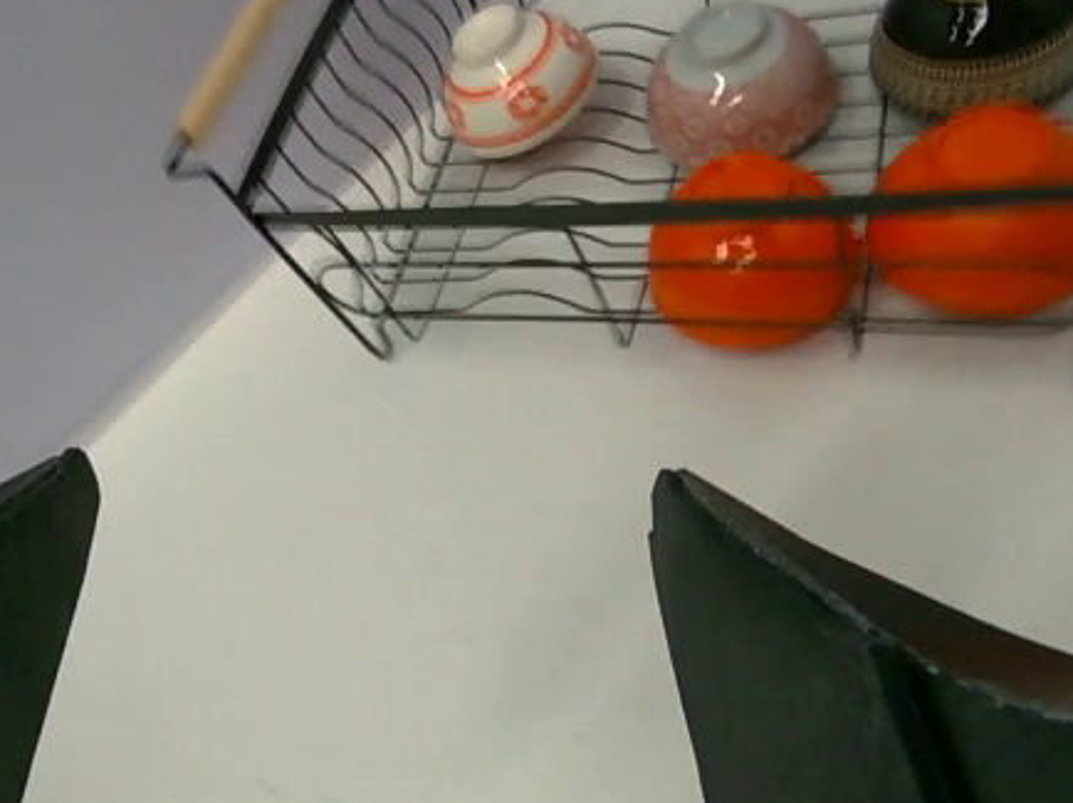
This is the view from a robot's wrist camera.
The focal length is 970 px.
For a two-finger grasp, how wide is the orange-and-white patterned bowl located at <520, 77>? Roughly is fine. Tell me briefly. Around 0.09m across.
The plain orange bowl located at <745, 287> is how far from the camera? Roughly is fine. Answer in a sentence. The camera is 0.48m from the plain orange bowl located at <745, 287>.
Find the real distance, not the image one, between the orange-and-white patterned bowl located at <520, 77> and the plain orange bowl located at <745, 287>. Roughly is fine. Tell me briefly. 0.23m
